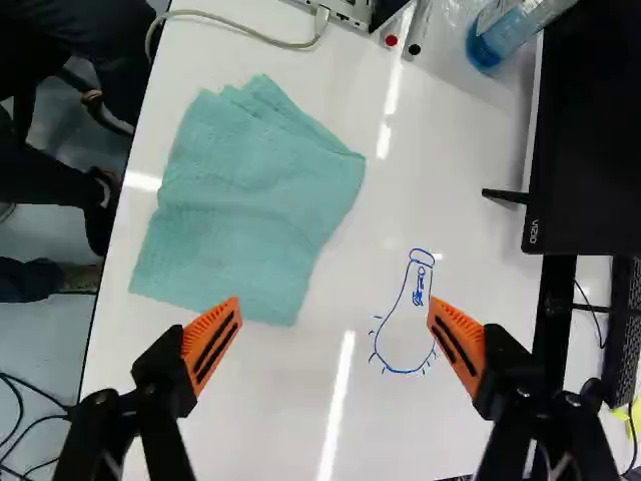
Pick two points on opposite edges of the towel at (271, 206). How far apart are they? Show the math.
Real span ~ 17.9 cm
Edges: (164, 172), (336, 227)
Span in the image = sqrt((336 - 164)**2 + (227 - 172)**2) = 181 px
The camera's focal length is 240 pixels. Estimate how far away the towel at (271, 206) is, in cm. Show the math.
Depth = focal length * real span / span in the image = 240 * 17.9 / 181 = 23.7 cm
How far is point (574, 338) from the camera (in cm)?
41.8
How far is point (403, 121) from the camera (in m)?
0.326
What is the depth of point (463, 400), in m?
0.347
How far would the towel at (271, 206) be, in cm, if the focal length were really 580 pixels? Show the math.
Depth = focal length * real span / span in the image = 580 * 17.9 / 181 = 57.4 cm
